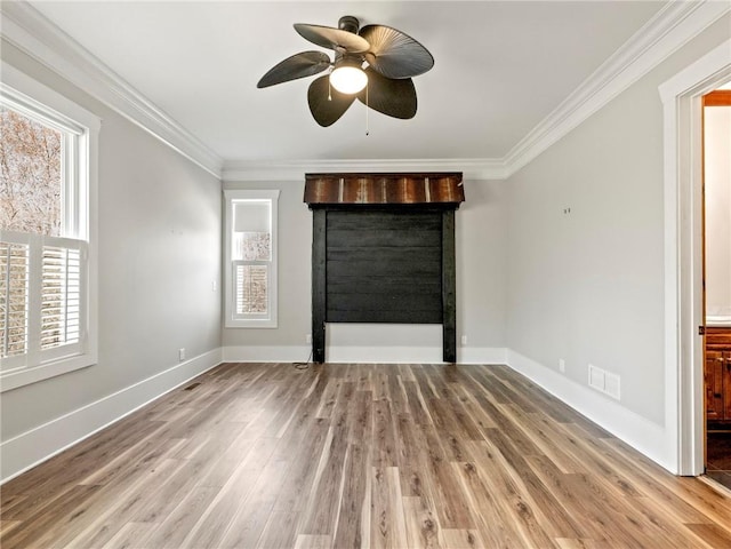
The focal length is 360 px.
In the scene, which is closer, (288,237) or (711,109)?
(711,109)

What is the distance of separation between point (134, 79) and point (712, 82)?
3.95m

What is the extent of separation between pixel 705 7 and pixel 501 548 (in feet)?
9.65

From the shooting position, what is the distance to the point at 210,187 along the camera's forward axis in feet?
15.5

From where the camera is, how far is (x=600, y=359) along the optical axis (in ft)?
9.53

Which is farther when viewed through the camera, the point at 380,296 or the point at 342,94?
the point at 380,296

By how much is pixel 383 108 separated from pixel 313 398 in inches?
104

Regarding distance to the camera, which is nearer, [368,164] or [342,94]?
[342,94]

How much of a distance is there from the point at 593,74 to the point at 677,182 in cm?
117

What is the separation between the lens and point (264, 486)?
2.00 m

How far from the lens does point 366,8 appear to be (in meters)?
2.14

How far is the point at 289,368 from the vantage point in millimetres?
4656

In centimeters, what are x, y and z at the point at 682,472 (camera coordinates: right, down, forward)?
(188, 118, 214)

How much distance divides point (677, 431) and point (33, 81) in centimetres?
449

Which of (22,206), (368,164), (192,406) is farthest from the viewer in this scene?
(368,164)

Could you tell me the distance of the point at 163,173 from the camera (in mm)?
3646

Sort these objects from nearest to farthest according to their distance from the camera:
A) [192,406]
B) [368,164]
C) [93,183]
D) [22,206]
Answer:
[22,206]
[93,183]
[192,406]
[368,164]

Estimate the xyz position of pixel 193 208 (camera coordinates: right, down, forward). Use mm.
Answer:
(-2033, -777, 4254)

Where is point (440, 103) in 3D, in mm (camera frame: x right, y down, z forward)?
(677, -1545, 3254)

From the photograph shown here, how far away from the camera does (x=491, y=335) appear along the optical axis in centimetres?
494

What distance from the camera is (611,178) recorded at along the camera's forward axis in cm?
277

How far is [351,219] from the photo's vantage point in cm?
500

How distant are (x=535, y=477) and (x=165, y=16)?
354cm
